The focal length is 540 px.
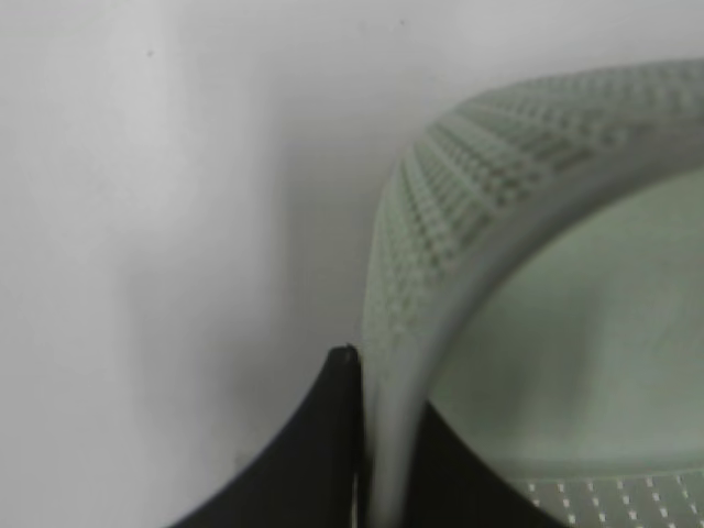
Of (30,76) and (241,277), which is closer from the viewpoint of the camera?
(30,76)

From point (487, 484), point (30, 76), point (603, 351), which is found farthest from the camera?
point (603, 351)

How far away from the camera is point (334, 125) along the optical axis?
17.1 centimetres

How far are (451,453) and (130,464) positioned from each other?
0.156 meters

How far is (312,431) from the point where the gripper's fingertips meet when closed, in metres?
0.038

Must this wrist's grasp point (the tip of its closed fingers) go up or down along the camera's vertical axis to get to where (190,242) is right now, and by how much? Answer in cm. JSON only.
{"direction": "up", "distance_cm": 3.3}

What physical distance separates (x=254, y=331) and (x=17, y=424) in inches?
3.30

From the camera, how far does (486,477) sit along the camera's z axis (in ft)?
0.236

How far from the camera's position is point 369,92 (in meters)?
0.170

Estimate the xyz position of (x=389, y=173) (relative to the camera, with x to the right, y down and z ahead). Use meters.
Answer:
(0.012, -0.024, 0.177)

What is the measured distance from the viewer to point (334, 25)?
162 mm

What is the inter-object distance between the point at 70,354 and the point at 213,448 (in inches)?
2.35

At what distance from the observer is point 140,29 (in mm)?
154

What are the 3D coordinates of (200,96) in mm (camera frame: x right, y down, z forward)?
(-45, -45, 162)

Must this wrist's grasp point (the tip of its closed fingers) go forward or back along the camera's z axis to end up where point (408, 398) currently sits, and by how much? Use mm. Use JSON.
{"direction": "back", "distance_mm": 26}

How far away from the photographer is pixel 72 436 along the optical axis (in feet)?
0.613

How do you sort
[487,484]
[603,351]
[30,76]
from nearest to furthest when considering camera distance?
[487,484]
[30,76]
[603,351]

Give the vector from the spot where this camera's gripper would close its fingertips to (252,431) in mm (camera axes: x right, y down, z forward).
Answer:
(-39, 36, 78)

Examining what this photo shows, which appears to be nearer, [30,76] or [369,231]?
[30,76]

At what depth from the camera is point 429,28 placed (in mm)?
167

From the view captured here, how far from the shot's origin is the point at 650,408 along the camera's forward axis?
0.601ft

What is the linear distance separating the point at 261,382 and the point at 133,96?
103 mm

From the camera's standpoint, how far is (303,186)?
17.5 centimetres

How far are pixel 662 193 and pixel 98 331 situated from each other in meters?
0.177

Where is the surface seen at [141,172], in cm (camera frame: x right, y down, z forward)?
(-6.4, -2.2, 16.5)

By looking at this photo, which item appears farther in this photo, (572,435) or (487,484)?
(572,435)

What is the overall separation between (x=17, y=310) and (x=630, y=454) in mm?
208
